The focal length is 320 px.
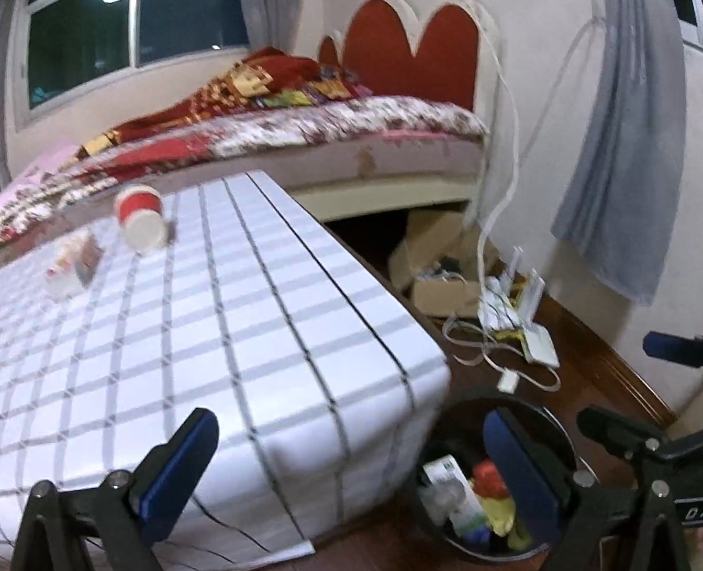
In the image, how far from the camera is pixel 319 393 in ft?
0.553

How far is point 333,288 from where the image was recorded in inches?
9.80

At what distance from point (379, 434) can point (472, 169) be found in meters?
0.952

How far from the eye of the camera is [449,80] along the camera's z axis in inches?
35.51

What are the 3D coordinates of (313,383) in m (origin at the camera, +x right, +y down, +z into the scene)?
(-0.021, 0.055, 0.174)

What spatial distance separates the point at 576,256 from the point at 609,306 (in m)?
0.173

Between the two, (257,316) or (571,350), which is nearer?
(257,316)

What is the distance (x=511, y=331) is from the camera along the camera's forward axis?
0.795 meters

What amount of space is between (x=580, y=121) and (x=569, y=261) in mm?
407

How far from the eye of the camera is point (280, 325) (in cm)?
21.5

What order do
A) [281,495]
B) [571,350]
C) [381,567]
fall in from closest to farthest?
[281,495]
[381,567]
[571,350]

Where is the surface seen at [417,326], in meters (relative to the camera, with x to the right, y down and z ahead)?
(0.044, 0.027, 0.210)

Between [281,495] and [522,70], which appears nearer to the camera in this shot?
[281,495]

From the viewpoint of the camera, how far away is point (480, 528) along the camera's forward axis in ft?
1.189

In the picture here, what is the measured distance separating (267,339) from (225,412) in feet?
0.196

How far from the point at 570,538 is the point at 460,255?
105.5 cm

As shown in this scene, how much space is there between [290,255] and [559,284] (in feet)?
2.848

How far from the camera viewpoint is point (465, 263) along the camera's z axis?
978 millimetres

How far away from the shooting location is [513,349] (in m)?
0.781

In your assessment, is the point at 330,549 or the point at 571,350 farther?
the point at 571,350

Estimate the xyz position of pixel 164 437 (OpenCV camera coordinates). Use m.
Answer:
(-0.104, 0.081, 0.140)

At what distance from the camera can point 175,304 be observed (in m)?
0.240

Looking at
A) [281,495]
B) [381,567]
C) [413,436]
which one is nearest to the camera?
[281,495]
